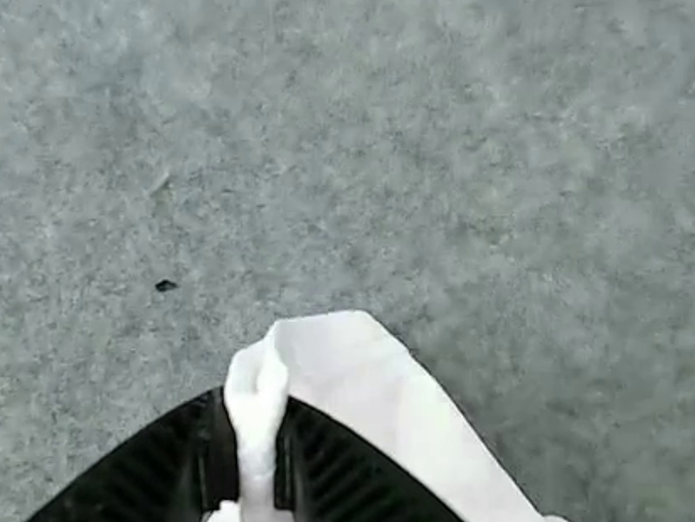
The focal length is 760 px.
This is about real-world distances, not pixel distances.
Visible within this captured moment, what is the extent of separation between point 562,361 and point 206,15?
162mm

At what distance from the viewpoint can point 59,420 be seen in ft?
0.763

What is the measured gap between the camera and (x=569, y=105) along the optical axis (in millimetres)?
272

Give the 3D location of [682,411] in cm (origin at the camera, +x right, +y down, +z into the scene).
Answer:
(11.0, 5.0, 26.3)

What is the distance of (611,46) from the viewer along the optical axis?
27.6cm

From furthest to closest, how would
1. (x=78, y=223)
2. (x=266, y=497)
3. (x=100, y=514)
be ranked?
(x=78, y=223) → (x=266, y=497) → (x=100, y=514)

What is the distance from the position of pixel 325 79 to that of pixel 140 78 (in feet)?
0.199

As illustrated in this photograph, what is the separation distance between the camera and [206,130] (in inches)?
9.76

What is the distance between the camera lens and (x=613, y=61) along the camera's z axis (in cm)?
27.5

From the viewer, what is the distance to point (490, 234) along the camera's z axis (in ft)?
0.858

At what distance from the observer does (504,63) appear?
0.880ft

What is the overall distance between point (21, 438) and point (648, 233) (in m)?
0.217

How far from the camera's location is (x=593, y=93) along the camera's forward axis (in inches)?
10.76

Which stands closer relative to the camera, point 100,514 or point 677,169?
point 100,514

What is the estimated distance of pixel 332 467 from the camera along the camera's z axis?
11.0 cm

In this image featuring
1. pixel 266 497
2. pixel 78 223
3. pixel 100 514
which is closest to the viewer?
pixel 100 514

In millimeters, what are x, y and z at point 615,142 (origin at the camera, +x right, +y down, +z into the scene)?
(91, -40, 273)

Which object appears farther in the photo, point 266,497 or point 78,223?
point 78,223

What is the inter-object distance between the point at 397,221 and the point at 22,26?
5.38 inches

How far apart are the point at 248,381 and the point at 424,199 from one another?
13.9 centimetres

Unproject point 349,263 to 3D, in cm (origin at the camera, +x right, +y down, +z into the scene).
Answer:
(0.1, 0.1, 25.2)

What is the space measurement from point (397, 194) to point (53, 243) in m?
0.113
